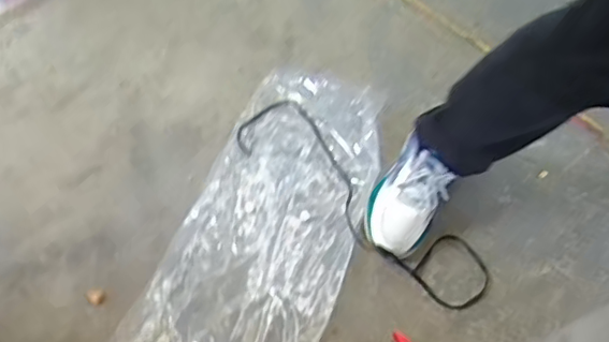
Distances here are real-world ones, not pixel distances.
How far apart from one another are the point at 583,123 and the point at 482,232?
0.924 feet

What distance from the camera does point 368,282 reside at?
3.167 feet

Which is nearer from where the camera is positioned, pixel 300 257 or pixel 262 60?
pixel 300 257

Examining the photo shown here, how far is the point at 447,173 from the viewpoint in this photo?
39.42 inches

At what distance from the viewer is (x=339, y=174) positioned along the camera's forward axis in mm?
1119

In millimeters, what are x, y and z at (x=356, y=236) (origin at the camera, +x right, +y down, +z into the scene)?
(84, 107, 1048)

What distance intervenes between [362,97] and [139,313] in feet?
1.76

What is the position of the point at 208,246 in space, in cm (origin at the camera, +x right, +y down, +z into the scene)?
(-15.3, 12.0, 103.2)

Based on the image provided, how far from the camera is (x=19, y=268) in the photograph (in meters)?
1.03

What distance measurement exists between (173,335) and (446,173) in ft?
1.56

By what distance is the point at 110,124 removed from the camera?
1.20 meters

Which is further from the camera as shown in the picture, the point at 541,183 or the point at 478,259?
the point at 541,183

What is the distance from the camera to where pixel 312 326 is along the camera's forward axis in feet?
3.15

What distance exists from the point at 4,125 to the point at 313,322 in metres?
0.71

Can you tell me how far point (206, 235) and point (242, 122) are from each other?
0.23m

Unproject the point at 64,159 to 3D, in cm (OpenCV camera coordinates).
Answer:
(-43.5, -2.1, 117.0)

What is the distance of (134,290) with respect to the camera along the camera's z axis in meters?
1.00

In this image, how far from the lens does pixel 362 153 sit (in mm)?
1150

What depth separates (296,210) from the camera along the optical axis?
3.606 ft

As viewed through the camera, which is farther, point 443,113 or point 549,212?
point 549,212

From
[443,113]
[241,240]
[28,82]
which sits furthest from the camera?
[28,82]

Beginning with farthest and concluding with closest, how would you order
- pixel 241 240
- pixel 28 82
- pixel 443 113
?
1. pixel 28 82
2. pixel 241 240
3. pixel 443 113

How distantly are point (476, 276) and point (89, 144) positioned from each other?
2.363 ft
